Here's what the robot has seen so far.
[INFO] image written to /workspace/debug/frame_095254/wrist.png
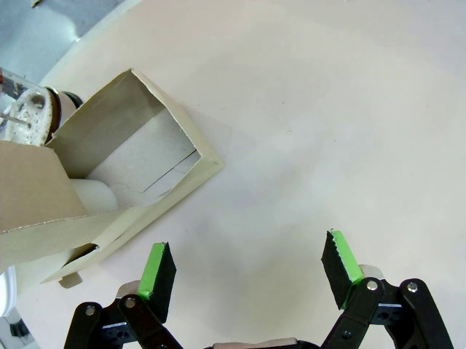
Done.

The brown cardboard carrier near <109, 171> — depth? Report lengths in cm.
The camera depth at the brown cardboard carrier near <109, 171> is 26.2 centimetres.
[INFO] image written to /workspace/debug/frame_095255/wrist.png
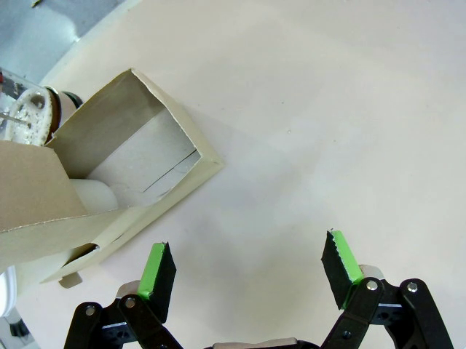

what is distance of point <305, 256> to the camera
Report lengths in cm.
From the viewpoint of this photo, point <305, 256> is 22.9 centimetres away.
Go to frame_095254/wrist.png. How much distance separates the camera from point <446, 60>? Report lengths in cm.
The camera depth at point <446, 60> is 21.3 centimetres.
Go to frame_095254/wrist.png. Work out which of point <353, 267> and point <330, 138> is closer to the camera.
Weighing point <353, 267> against point <330, 138> for camera distance, the nearer is point <353, 267>.
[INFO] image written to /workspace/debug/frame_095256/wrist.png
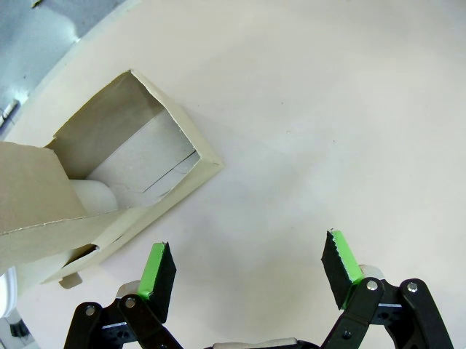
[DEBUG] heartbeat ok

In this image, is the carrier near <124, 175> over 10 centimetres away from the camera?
yes
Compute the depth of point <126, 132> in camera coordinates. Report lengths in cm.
Point <126, 132> is at a depth of 24.4 centimetres.
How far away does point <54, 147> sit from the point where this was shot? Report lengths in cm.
The distance from the camera to point <54, 147> is 17.7 centimetres.
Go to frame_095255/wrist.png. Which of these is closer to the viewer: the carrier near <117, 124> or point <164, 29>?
Looking at the carrier near <117, 124> and point <164, 29>, what sits nearer the lens is the carrier near <117, 124>.
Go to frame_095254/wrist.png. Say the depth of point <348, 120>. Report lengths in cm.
In camera coordinates, point <348, 120> has a depth of 22.9 centimetres.
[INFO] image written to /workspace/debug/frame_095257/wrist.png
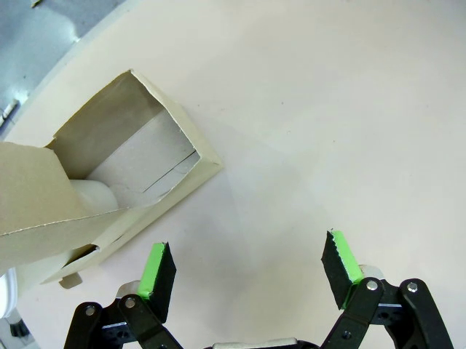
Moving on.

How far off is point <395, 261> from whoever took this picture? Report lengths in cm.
The range from the camera to point <395, 261> is 21.5 centimetres.
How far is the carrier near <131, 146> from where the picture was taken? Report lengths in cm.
The carrier near <131, 146> lies at roughly 26.0 centimetres from the camera.
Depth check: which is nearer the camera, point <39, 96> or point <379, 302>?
In the comparison between point <39, 96> and point <379, 302>, the closer to the camera is point <379, 302>.
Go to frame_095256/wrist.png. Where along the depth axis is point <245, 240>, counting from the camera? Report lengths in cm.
The depth of point <245, 240> is 23.8 centimetres.
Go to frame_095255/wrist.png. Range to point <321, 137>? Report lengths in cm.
The depth of point <321, 137> is 23.3 centimetres.
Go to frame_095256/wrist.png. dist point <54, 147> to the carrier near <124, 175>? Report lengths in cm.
Going straight from point <54, 147> to the carrier near <124, 175> covers 9.0 centimetres.
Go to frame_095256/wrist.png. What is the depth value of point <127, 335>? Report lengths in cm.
Point <127, 335> is at a depth of 8.8 centimetres.
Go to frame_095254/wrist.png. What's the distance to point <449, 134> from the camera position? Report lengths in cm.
Relative to the camera, point <449, 134> sits at a depth of 21.1 centimetres.
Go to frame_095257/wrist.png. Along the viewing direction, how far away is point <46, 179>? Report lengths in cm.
From the lens, point <46, 179> is about 14.0 centimetres away.
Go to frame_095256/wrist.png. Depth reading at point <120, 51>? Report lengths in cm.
Seen from the camera, point <120, 51> lies at a depth of 27.1 centimetres.
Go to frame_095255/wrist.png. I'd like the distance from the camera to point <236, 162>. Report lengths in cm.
Relative to the camera, point <236, 162> sits at a depth of 24.3 centimetres.
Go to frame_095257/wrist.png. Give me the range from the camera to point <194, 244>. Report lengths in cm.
The camera depth at point <194, 244> is 24.5 centimetres.
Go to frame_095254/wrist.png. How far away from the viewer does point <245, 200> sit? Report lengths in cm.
Relative to the camera, point <245, 200> sits at a depth of 24.0 centimetres.
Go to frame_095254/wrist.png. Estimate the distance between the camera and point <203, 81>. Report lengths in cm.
Point <203, 81> has a depth from the camera of 25.3 centimetres.
